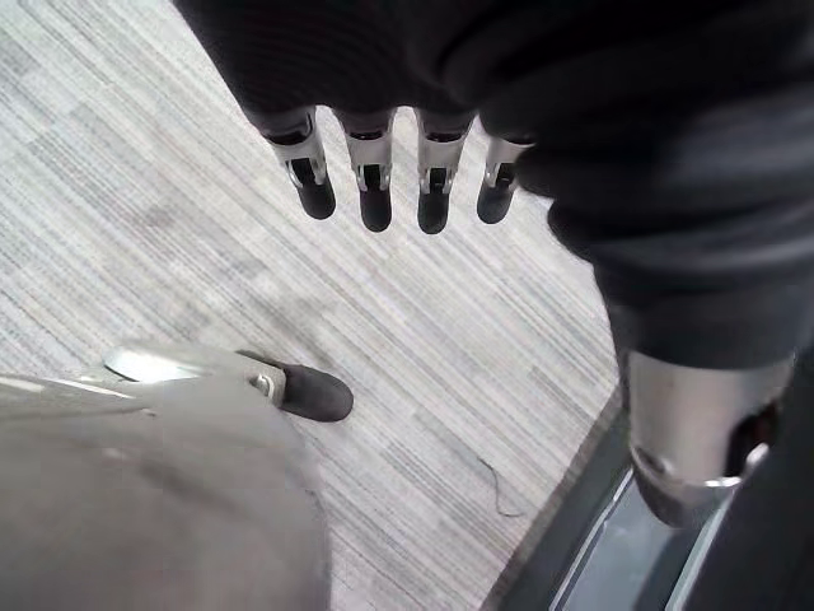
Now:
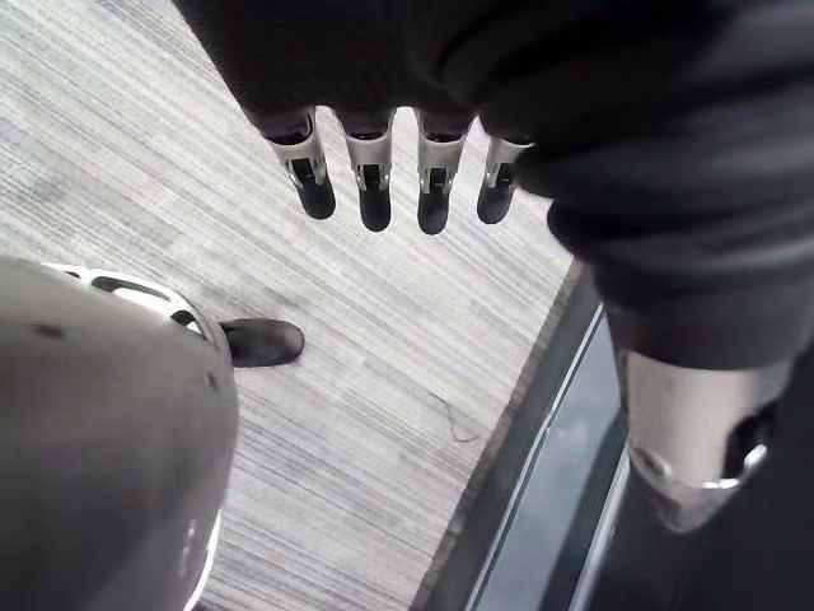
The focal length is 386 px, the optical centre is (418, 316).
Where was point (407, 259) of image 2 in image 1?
[472, 315]
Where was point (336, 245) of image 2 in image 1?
[405, 294]
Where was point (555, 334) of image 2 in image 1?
[618, 416]
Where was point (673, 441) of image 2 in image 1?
on the gripper
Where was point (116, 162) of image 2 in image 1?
[222, 198]
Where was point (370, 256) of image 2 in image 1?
[436, 308]
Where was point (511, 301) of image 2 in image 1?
[575, 371]
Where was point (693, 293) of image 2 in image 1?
on the gripper
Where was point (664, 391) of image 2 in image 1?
on the gripper
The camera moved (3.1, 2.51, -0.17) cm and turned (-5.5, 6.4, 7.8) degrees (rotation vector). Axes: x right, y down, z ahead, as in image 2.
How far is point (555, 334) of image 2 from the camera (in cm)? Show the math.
Same point in image 1: (618, 416)
Lens distortion: small
Without the rotation = (618, 416) rotated by (5.5, -6.4, -7.8) degrees = (572, 350)
Shift in x = 572 - 555 = 17 px
Pixels from centre = 572 - 418 = 154 px
Depth = (focal length · move right - pixels from centre · move ahead) / shift = (386 · 3.1 - 154 · (-0.17)) / 17 = (1196.6 - (-26.18)) / 17 = 1222.78 / 17 = 71.9 cm
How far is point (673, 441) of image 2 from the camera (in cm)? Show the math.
Same point in image 1: it moves with the camera, so can't triangulate
Depth by eye ≈ 7.8 cm
